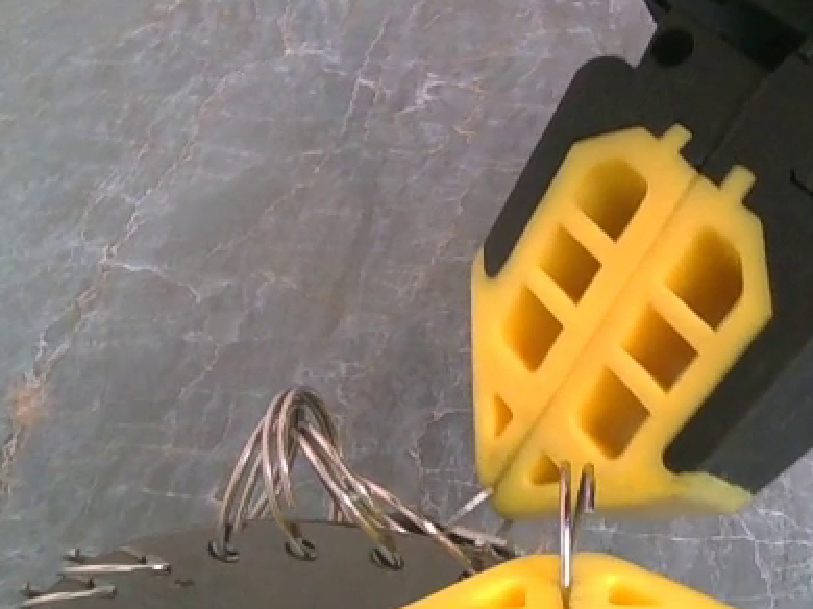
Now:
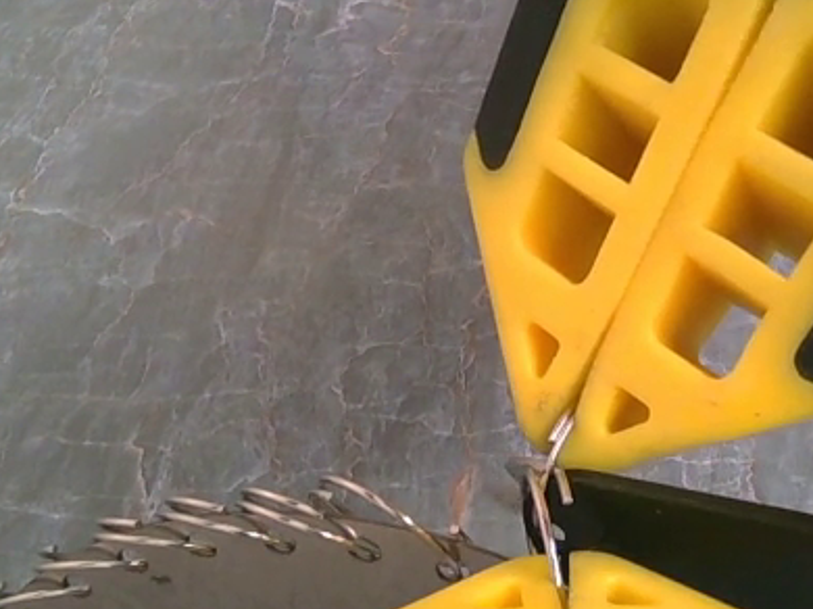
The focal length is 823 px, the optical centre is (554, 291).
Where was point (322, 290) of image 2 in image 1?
[399, 356]
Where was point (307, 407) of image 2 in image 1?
[385, 470]
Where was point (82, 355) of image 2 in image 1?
[167, 408]
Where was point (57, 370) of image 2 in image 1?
[142, 421]
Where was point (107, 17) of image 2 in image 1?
[198, 88]
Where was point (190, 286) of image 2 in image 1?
[273, 346]
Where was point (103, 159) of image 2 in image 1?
[191, 220]
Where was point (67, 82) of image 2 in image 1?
[160, 147]
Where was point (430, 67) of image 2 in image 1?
[503, 148]
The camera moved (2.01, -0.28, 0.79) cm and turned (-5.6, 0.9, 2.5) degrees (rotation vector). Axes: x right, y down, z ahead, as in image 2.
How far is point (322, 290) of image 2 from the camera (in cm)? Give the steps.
In image 1: (399, 356)
Lens distortion: small
Without the rotation = (399, 356) rotated by (5.6, -0.9, -2.5) degrees = (387, 282)
Parallax in x = 387 - 322 = 65 px
Pixels from centre = 387 - 554 = -167 px
Depth = (focal length × move right - pixels from centre × move ahead) / parallax = (823 × 2.01 - (-167) × 0.79) / 65 = (1654.23 - (-131.93)) / 65 = 1786.16 / 65 = 27.5 cm
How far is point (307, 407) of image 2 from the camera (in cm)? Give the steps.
In image 1: (385, 470)
Lens distortion: small
Without the rotation = (385, 470) rotated by (5.6, -0.9, -2.5) degrees = (381, 395)
Parallax in x = 381 - 307 = 74 px
Pixels from centre = 381 - 554 = -173 px
Depth = (focal length × move right - pixels from centre × move ahead) / parallax = (823 × 2.01 - (-173) × 0.79) / 74 = (1654.23 - (-136.67)) / 74 = 1790.9 / 74 = 24.2 cm
